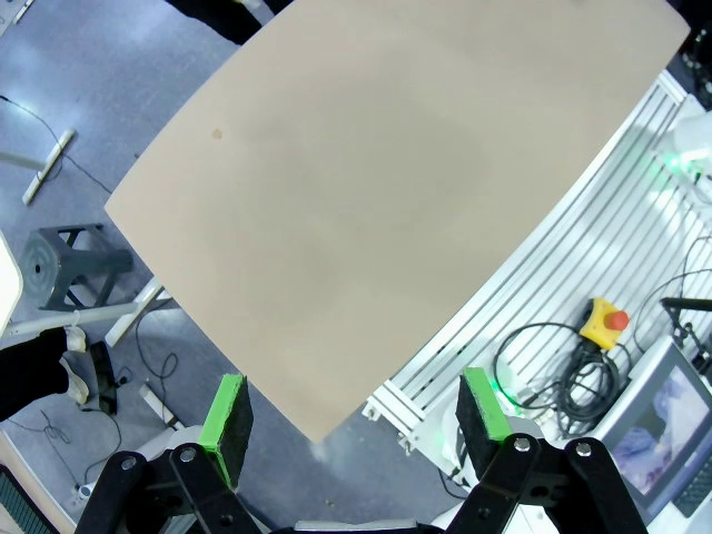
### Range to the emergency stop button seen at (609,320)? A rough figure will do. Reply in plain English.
Looks like 25 inches.

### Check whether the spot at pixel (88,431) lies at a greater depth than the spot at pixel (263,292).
Yep

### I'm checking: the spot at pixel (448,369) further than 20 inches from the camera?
Yep

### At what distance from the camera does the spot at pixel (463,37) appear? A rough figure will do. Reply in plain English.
I'd say 24 inches.

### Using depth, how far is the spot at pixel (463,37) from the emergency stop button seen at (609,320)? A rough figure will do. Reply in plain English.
About 23 inches apart.

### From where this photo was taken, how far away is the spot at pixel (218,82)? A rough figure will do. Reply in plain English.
Roughly 26 inches.

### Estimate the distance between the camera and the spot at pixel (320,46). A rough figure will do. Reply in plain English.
25 inches.

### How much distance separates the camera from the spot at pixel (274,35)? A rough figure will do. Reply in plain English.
It's 25 inches away.

